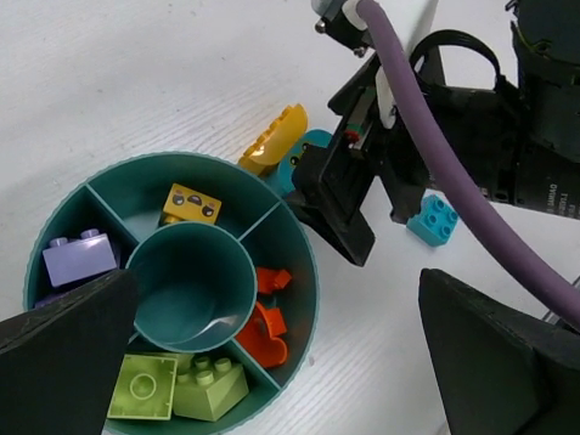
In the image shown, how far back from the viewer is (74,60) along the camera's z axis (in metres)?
0.34

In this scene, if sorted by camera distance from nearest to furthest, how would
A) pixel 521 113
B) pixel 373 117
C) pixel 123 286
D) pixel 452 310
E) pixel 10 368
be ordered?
pixel 10 368 < pixel 452 310 < pixel 123 286 < pixel 521 113 < pixel 373 117

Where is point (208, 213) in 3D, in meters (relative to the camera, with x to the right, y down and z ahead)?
(-0.050, -0.003, 0.291)

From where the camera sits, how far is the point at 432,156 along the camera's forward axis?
0.402ft

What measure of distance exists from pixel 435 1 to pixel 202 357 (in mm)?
225

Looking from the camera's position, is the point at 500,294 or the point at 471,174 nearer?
the point at 471,174

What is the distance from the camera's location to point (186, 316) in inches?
12.32

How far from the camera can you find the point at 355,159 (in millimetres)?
242

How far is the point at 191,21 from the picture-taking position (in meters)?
0.38

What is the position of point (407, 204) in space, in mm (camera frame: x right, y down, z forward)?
(68, -7, 274)

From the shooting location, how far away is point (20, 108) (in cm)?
32.4

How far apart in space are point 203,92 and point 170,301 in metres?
0.17

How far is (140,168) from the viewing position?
260 mm

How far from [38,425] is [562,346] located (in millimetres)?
101

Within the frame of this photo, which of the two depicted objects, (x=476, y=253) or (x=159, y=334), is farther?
(x=476, y=253)

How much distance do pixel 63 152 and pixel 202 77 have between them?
0.391 feet

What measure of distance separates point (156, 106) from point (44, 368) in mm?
289

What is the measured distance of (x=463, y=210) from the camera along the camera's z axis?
116mm

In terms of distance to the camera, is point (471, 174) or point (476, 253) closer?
point (471, 174)

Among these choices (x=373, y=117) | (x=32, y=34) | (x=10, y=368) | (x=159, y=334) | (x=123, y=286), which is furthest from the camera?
(x=32, y=34)

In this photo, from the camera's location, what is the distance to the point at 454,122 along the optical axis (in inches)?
9.29

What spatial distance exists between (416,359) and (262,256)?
16.5 centimetres

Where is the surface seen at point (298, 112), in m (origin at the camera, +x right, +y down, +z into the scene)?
(0.007, -0.080, 0.363)
